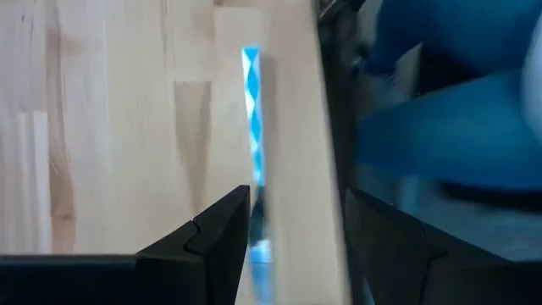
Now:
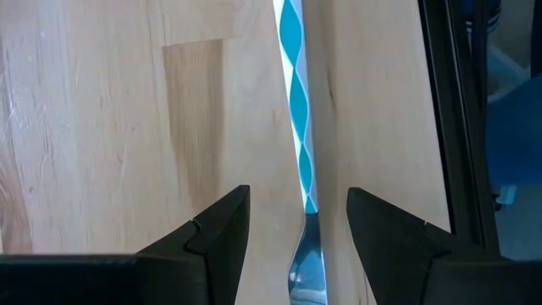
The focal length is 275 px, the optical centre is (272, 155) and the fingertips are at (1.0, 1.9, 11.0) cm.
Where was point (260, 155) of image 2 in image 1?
[231, 153]
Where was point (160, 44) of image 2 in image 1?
[172, 79]
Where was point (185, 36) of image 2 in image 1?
[190, 77]
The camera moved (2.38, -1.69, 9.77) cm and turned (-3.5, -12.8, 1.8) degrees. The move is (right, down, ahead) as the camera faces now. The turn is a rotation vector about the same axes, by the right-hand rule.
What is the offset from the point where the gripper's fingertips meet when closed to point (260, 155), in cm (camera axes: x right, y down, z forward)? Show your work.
Same point in image 1: (231, 153)
Lens distortion: small
With the camera's turn undone = (231, 153) rotated by (3.5, 12.8, -1.8) degrees = (292, 137)
Disparity in x = 292 - 260 = 32 px
Pixels from centre = 292 - 272 = 20 px
Depth = (focal length × move right - pixels from centre × move ahead) / disparity = (275 × 2.38 - 20 × 9.77) / 32 = (654.5 - 195.4) / 32 = 459.1 / 32 = 14.3 cm
Right of the camera = (x - centre x) × depth / focal length = (260 - 272) × 14.3 / 275 = -0.6 cm
Down from the camera = (y - centre y) × depth / focal length = (155 - 155) × 14.3 / 275 = 0.0 cm
From the fingertips = (right, down, depth) - fingertips = (-0.6, 0.0, 14.3) - (1.0, 1.9, 11.0) = (-1.6, -1.9, 3.3) cm
Between the fingers? no
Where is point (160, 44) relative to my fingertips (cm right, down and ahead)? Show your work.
Same point in image 1: (172, 79)
Lens distortion: small
With the camera's turn undone = (172, 79) rotated by (3.5, 12.8, -1.8) degrees = (234, 67)
Disparity in x = 234 - 160 = 74 px
Pixels from centre = 234 - 272 = -38 px
Depth = (focal length × move right - pixels from centre × move ahead) / disparity = (275 × 2.38 - (-38) × 9.77) / 74 = (654.5 - (-371.26)) / 74 = 1025.76 / 74 = 13.9 cm
Right of the camera = (x - centre x) × depth / focal length = (160 - 272) × 13.9 / 275 = -5.7 cm
Down from the camera = (y - centre y) × depth / focal length = (44 - 155) × 13.9 / 275 = -5.6 cm
From the fingertips = (right, down, depth) - fingertips = (-5.7, -5.6, 13.9) - (1.0, 1.9, 11.0) = (-6.7, -7.5, 2.9) cm
Between the fingers? no
